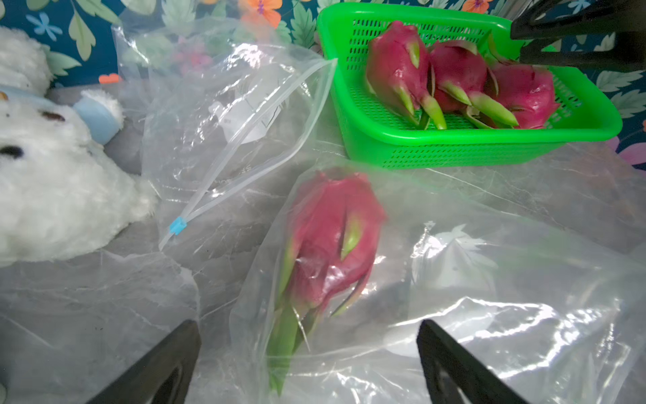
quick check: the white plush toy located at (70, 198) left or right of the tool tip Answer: left
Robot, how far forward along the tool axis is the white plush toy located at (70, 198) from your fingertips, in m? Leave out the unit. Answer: 0.094
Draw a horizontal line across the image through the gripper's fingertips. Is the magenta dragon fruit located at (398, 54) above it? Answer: yes
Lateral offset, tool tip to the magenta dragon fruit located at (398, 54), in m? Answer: right by 0.121
